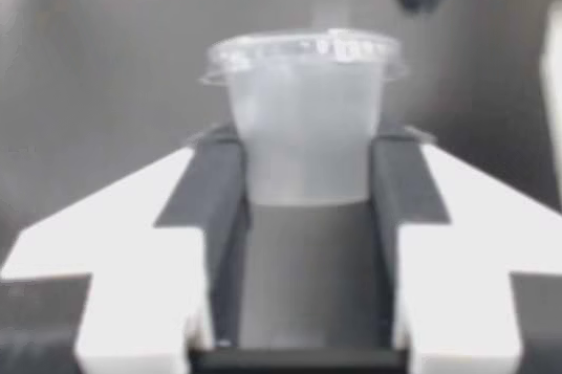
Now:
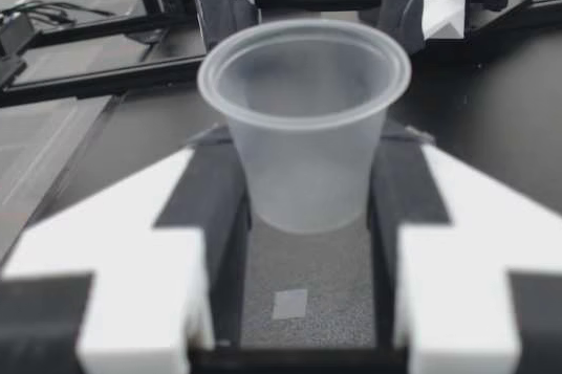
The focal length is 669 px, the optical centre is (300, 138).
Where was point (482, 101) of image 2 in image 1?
out of view
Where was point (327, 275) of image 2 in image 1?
[371, 1]
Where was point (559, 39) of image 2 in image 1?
out of view
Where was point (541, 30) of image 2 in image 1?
out of view
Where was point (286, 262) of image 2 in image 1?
out of view
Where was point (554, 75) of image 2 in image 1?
out of view
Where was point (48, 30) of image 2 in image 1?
out of view
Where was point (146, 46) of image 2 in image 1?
out of view
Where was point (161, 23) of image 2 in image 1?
out of view
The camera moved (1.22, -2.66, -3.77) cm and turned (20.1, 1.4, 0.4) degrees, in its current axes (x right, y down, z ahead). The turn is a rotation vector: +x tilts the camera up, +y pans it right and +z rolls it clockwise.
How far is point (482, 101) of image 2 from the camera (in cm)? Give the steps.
Same point in image 1: out of view, so can't triangulate
Estimated depth ≈ 52.7 cm
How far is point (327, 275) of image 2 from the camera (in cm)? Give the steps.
Same point in image 1: (371, 1)
Lens distortion: small
With the camera's turn undone = (371, 1) rotated by (-20.1, -1.4, -0.4) degrees = (354, 238)
Parallax in y = 238 - 275 = -37 px
Pixels from centre = 238 - 138 = 100 px
Depth = (focal length × move down - pixels from centre × move ahead) / parallax = (669 × (-2.66) - 100 × (-3.77)) / (-37) = (-1779.54 - (-377)) / (-37) = -1402.54 / (-37) = 37.9 cm
